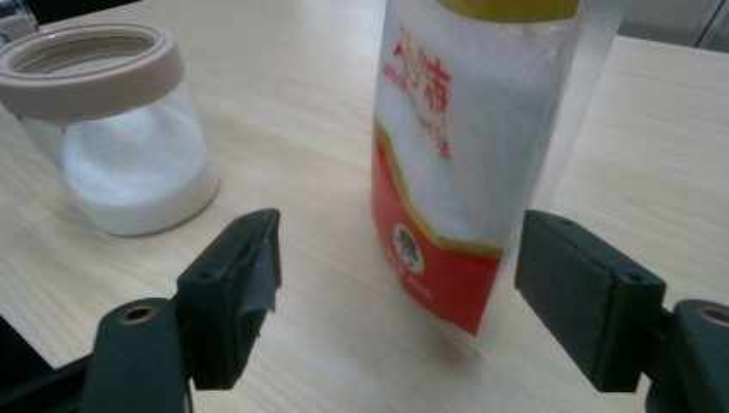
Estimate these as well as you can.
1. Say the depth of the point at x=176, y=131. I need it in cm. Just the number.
18.9
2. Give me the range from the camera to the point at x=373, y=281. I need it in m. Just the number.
0.189
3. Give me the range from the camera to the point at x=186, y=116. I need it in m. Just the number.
0.195
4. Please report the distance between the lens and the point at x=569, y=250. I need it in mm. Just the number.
79
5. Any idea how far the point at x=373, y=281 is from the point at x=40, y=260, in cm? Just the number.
18.2
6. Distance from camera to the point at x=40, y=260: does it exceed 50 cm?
no
